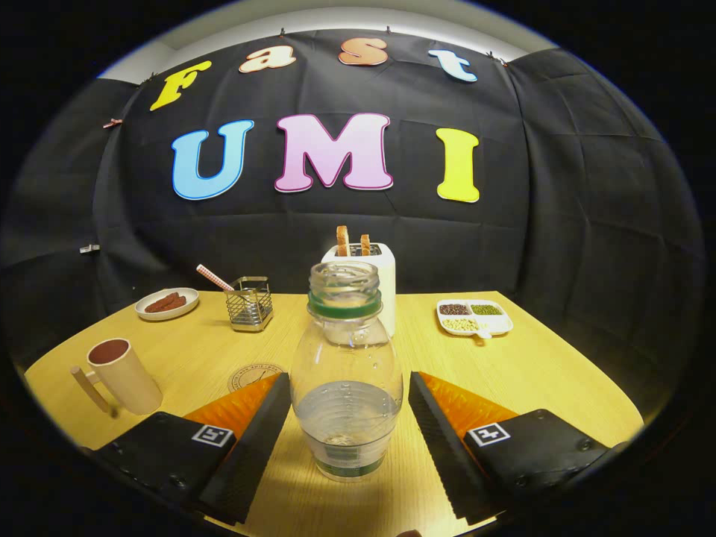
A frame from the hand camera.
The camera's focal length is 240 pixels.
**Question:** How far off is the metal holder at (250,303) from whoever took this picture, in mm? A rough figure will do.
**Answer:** 436

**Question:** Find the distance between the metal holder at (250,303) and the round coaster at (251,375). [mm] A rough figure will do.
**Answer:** 188

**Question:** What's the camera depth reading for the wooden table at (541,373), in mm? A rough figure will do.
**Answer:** 251

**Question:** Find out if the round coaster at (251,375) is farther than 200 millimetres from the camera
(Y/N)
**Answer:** Y

